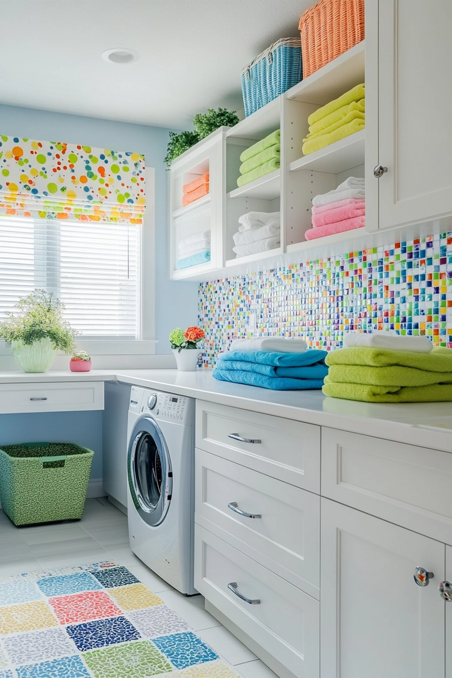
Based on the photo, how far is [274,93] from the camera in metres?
2.65

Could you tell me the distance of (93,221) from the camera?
12.3 ft

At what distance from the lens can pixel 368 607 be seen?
52.6 inches

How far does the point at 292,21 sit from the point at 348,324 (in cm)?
130

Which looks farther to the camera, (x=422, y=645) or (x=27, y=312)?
(x=27, y=312)

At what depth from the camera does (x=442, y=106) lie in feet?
5.33

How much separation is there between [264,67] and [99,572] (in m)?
2.33

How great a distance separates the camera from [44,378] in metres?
3.09

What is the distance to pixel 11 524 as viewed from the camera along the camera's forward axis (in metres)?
3.30

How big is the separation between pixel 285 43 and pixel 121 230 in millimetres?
1723

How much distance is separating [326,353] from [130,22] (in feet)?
5.30

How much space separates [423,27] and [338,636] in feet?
5.29

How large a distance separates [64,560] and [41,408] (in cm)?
76

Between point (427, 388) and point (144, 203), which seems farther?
point (144, 203)

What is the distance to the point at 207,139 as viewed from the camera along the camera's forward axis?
324 centimetres

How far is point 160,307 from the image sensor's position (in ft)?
13.1

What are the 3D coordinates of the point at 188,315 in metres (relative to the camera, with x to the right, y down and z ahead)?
(-0.25, -0.16, 4.07)

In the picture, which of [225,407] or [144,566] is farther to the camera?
[144,566]

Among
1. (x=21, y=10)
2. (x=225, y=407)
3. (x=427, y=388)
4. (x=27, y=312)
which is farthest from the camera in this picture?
(x=27, y=312)

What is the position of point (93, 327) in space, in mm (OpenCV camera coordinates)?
(-831, -73, 3799)

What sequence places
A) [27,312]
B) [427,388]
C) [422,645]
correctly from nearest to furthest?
[422,645] → [427,388] → [27,312]

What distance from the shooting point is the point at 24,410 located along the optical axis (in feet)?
10.1

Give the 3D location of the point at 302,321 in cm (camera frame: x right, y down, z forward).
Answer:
(37, -8, 292)
